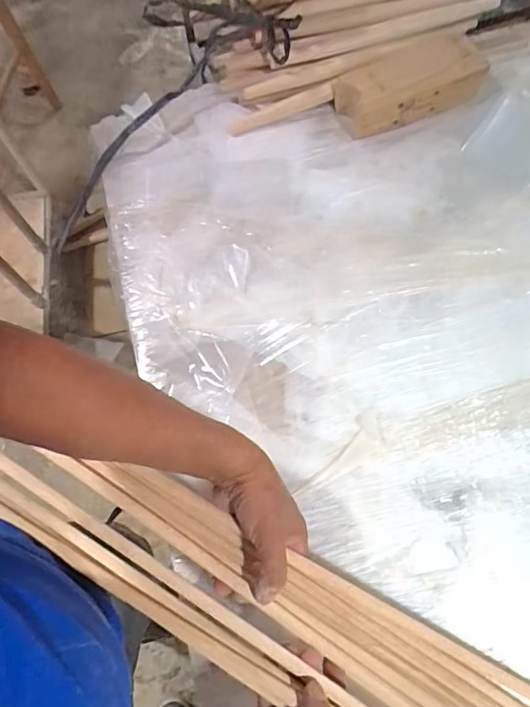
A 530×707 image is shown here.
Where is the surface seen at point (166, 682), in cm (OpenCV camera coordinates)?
(-23.5, 78.3, 114.4)

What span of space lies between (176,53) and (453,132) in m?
1.548

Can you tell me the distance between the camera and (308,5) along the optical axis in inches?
26.71

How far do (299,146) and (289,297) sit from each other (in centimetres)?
25.3

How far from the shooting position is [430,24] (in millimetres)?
731

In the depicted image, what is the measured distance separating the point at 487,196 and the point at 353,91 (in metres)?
0.246

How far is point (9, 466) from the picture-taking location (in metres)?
0.435

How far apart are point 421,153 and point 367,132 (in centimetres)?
8.5

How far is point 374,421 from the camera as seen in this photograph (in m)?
0.568

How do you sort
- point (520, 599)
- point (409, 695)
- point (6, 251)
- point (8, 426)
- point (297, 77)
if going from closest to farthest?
point (8, 426)
point (409, 695)
point (520, 599)
point (297, 77)
point (6, 251)

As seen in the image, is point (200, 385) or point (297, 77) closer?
point (200, 385)

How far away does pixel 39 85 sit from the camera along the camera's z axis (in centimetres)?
179.0

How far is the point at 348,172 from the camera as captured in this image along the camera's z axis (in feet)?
2.293

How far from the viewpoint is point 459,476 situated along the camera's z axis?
0.539 m

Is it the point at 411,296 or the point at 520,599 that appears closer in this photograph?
the point at 520,599

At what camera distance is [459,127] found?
0.709 metres

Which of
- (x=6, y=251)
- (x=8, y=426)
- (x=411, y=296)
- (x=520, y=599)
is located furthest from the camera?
(x=6, y=251)

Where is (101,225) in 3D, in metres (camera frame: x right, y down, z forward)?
(-0.537, -0.420, 1.578)

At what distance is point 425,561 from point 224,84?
0.718m

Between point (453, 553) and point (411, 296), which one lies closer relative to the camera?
point (453, 553)

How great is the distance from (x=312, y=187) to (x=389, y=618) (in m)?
0.547

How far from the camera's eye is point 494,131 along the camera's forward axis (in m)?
0.699

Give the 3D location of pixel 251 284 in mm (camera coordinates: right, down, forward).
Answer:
(-18, -92, 637)
